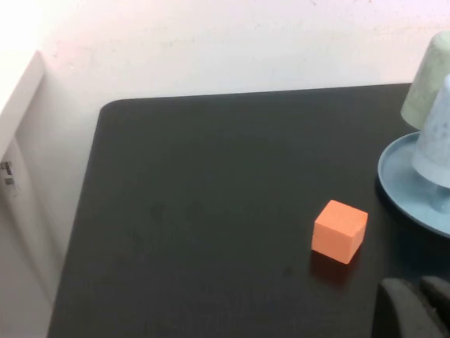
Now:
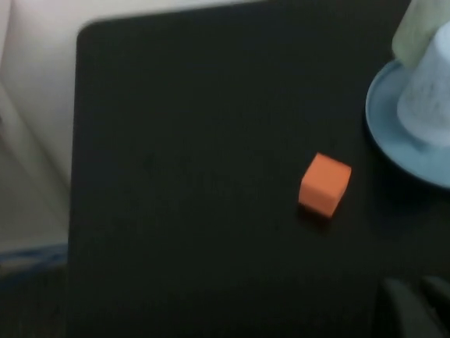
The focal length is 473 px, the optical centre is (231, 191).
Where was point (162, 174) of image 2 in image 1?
[168, 220]
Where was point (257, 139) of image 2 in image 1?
[268, 193]
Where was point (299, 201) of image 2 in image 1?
[313, 247]
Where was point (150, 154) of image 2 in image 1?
[157, 203]
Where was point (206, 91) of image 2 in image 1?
[218, 154]
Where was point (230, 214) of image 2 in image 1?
[238, 257]
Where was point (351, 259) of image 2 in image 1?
[372, 306]
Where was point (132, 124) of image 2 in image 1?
[142, 177]
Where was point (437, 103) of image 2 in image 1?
out of view
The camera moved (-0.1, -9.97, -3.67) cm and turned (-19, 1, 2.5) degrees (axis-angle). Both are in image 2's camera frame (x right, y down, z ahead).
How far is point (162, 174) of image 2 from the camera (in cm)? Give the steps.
In image 1: (168, 220)
Lens distortion: small
With the camera's turn undone = (168, 220) rotated by (19, -1, -2.5) degrees = (155, 63)
Parallax in y = 63 − 174 = -111 px
Pixels from centre = 63 − 191 = -128 px
Depth = (focal length × move down − pixels from centre × move ahead) / parallax = (473 × (-9.97) − (-128) × (-3.67)) / (-111) = (-4715.81 − 469.76) / (-111) = -5185.57 / (-111) = 46.7 cm
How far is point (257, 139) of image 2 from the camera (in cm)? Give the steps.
In image 1: (268, 193)
Lens distortion: small
With the camera's turn undone = (268, 193) rotated by (19, -1, -2.5) degrees = (258, 29)
Parallax in y = 29 − 139 = -110 px
Pixels from centre = 29 − 191 = -162 px
Depth = (focal length × move down − pixels from centre × move ahead) / parallax = (473 × (-9.97) − (-162) × (-3.67)) / (-110) = (-4715.81 − 594.54) / (-110) = -5310.35 / (-110) = 48.3 cm
